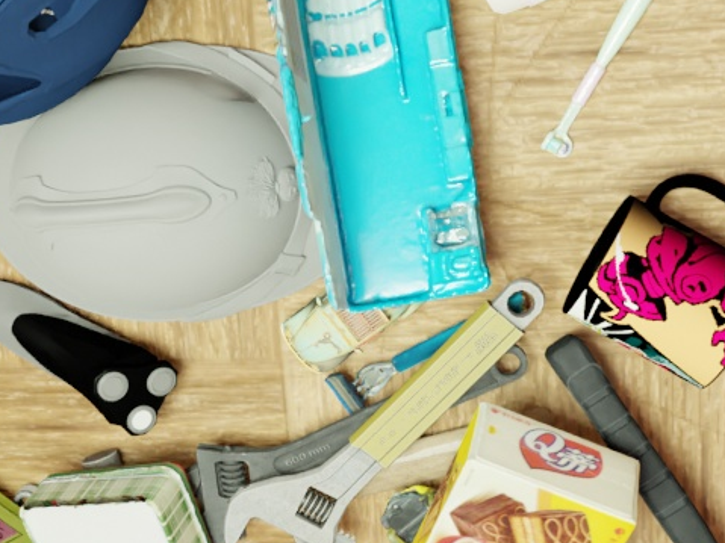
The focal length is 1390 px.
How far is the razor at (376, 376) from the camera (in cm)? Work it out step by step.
Opposite edges: (335, 397), (543, 293)
True size across the line of sight ≈ 15.4 cm
Size in the image = √((543 − 335)² + (397 − 293)²) = 233 px
Depth = focal length × true size ÷ size in the image = 1390 × 15.4 ÷ 233 = 91.9 cm
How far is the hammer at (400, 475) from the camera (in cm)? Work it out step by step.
Opposite edges: (82, 467), (461, 443)
True size across the line of sight ≈ 26.5 cm
Size in the image = √((461 − 82)² + (467 − 443)²) = 380 px
Depth = focal length × true size ÷ size in the image = 1390 × 26.5 ÷ 380 = 96.9 cm
